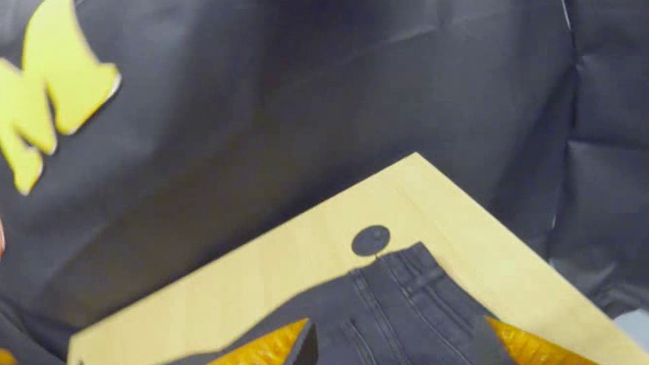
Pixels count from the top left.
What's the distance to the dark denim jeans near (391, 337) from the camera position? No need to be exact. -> 255 mm
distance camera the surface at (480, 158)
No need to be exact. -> 563 mm
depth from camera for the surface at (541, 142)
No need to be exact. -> 572 mm
